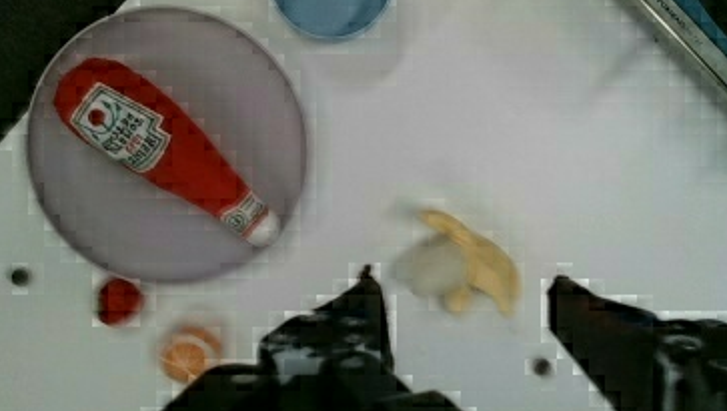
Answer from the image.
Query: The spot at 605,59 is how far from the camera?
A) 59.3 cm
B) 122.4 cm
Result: A)
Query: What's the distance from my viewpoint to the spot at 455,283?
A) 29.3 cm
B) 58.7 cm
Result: B)
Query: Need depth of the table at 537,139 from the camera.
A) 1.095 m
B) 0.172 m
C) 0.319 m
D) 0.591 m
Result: D)
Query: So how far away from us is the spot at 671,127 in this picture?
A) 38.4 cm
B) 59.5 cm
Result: B)
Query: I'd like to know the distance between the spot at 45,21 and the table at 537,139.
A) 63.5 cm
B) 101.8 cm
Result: B)
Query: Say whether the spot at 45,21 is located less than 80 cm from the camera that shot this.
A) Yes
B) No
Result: B)
